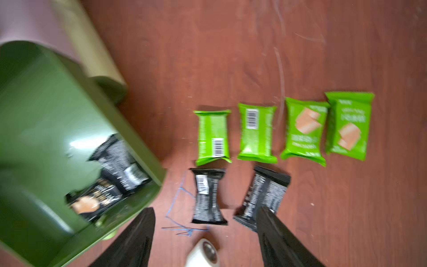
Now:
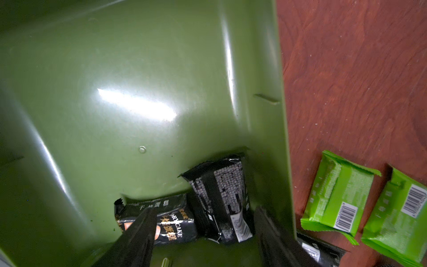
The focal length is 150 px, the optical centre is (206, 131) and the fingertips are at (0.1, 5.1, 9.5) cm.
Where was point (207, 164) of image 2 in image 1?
[104, 145]
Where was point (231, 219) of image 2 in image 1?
[126, 172]
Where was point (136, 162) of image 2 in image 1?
[67, 164]
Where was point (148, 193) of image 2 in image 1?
[86, 182]
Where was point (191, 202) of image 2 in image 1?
[104, 173]
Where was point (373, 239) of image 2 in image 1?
[240, 154]
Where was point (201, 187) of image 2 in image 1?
[105, 161]
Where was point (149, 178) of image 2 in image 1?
[80, 171]
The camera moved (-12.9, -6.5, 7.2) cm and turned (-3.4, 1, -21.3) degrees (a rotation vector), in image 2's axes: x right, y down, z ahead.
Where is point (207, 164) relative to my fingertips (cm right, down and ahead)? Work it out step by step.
Match in image 1: (104, 145)
Lens distortion: small
With the camera's turn undone = (104, 145) rotated by (3.4, -1, 21.3) degrees = (103, 97)
Shift in x = 103 - 207 = -104 px
Pixels from centre = 103 - 206 = -103 px
Depth = (focal length * move right - pixels from centre * move ahead) / shift = (150 * (-12.9) - (-103) * 7.2) / (-104) = (-1935 - (-741.6)) / (-104) = -1193.4 / (-104) = 11.5 cm
Right of the camera = (x - centre x) * depth / focal length = (207 - 206) * 11.5 / 150 = 0.1 cm
Down from the camera = (y - centre y) * depth / focal length = (164 - 131) * 11.5 / 150 = 2.5 cm
Offset = (right, down, depth) - fingertips = (0.1, 2.5, 11.5) - (0.1, 5.1, 9.5) = (0.0, -2.6, 2.0) cm
Would the fingertips close on that exact spot? no
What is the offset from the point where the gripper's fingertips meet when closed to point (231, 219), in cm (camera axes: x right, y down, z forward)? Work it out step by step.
Match in image 1: (126, 172)
Lens distortion: small
With the camera's turn undone = (126, 172) rotated by (3.4, -1, 21.3) degrees = (115, 131)
Shift in x = 115 - 231 = -116 px
Pixels from centre = 115 - 206 = -91 px
Depth = (focal length * move right - pixels from centre * move ahead) / shift = (150 * (-12.9) - (-91) * 7.2) / (-116) = (-1935 - (-655.2)) / (-116) = -1279.8 / (-116) = 11.0 cm
Right of the camera ~ 1.8 cm
Down from the camera ~ 6.1 cm
Offset = (right, down, depth) - fingertips = (1.8, 6.1, 11.0) - (0.1, 5.1, 9.5) = (1.7, 1.0, 1.5) cm
Would the fingertips close on that exact spot? maybe
